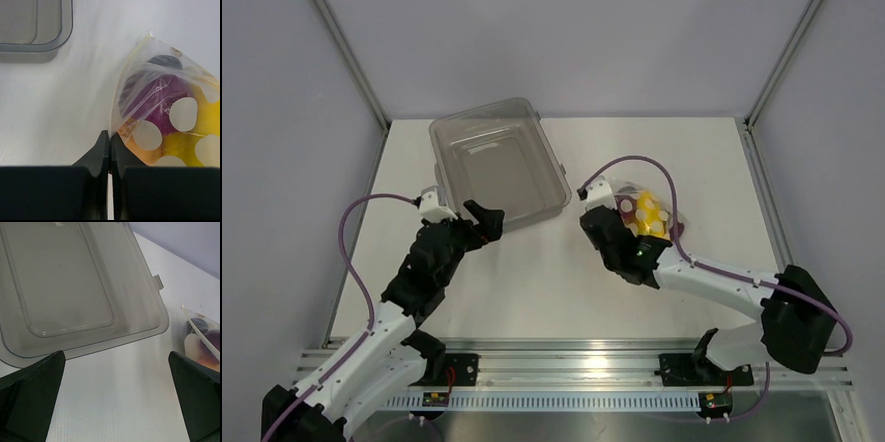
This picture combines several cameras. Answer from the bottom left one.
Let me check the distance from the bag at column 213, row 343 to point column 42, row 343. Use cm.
I get 33.1 cm.
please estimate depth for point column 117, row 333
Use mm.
Roughly 394 mm from the viewpoint.
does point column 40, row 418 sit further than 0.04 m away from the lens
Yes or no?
yes
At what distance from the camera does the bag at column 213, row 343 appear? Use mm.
The depth is 356 mm.
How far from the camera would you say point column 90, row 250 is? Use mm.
Roughly 446 mm.
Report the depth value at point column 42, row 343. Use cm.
Depth: 30.8 cm.
